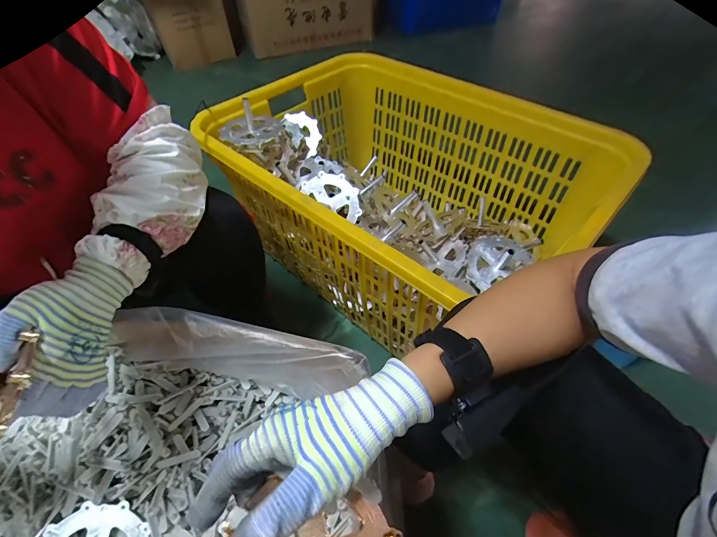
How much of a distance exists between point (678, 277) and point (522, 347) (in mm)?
116

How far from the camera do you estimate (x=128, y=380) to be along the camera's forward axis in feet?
1.671

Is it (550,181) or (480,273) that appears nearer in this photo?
(480,273)

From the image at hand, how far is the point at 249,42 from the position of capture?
1.875 meters

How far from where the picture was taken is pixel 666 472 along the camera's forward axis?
368mm

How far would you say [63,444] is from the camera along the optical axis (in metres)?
0.474

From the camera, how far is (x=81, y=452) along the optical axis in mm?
470

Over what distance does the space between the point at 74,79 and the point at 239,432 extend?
1.613 ft

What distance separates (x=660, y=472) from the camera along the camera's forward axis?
0.370 metres

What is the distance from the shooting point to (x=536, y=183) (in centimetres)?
79.9

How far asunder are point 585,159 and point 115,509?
949 millimetres

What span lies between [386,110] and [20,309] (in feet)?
2.967

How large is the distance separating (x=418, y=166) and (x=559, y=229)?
40.5 cm

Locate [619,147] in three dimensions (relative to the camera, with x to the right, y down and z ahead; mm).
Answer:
(480, -222, 655)

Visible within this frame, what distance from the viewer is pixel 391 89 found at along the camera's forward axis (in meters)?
0.943

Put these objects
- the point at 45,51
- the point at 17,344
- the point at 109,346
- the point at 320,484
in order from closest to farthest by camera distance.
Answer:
the point at 320,484 < the point at 17,344 < the point at 45,51 < the point at 109,346

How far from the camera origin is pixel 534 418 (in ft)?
1.303

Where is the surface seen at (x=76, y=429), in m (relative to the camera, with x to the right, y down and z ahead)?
(-0.384, 0.219, 0.484)

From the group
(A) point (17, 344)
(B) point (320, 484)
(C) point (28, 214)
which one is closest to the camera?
(B) point (320, 484)

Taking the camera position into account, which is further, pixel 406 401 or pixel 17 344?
pixel 17 344

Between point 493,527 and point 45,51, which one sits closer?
point 45,51

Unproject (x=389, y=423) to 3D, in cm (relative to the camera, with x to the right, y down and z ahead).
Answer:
(2.1, 10.8, 24.7)
